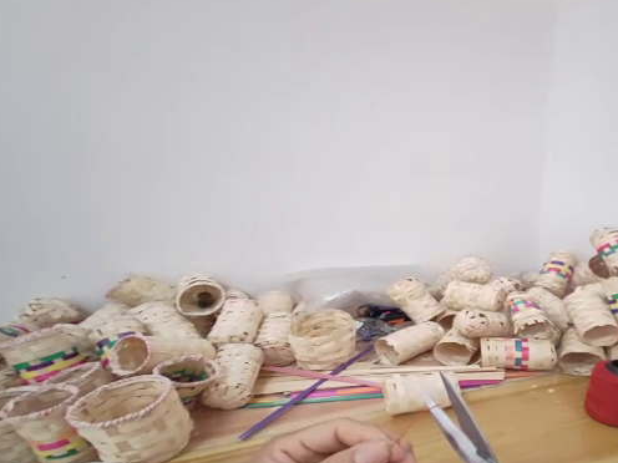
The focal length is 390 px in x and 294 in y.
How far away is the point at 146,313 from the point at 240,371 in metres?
0.209

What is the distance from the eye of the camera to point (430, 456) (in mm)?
367

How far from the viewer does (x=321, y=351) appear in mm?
570

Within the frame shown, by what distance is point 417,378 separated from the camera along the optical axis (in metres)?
0.457

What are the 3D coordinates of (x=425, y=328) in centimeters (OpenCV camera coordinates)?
(18.8, 21.0, 60.7)

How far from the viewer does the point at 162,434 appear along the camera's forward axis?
447mm

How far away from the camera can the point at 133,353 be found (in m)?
0.571

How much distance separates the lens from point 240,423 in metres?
0.515

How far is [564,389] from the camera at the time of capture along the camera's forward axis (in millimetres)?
439

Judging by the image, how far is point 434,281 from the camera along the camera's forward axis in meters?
0.806

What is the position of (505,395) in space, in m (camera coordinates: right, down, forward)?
(0.261, 0.295, 0.454)

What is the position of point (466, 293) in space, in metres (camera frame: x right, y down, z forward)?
(0.268, 0.137, 0.626)

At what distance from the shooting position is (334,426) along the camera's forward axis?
0.195 m

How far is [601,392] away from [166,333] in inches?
24.31
